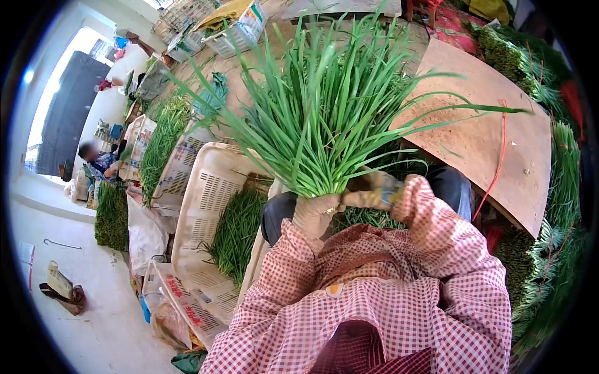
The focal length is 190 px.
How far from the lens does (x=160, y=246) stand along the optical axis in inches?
43.39

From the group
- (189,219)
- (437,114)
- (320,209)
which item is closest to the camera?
(320,209)

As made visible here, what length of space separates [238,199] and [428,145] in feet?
2.994

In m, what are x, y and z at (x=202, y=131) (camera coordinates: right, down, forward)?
(-0.574, -0.294, 0.973)

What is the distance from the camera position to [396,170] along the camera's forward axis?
0.755 m

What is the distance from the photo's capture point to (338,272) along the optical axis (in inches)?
13.32

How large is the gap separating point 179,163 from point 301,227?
0.984 metres

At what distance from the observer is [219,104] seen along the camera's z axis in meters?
1.285

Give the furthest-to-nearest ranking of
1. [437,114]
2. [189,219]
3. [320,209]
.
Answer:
1. [189,219]
2. [437,114]
3. [320,209]

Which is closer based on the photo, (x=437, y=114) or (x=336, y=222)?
(x=437, y=114)

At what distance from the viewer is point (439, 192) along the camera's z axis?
1.075ft

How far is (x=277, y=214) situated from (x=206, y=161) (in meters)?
0.547

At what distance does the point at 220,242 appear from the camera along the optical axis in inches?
36.97

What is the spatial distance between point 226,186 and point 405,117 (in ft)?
2.909

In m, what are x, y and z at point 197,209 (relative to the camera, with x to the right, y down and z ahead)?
(-0.507, 0.131, 0.831)

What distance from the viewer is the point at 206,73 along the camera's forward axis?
1.557 m

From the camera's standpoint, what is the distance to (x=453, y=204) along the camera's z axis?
1.000 feet

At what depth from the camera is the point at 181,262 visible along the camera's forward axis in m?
0.766

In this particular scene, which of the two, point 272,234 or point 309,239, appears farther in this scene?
point 272,234

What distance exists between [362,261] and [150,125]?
2.039 m

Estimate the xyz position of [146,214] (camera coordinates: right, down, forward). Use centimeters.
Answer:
(-128.8, 26.6, 118.6)

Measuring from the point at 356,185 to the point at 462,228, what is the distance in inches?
9.05
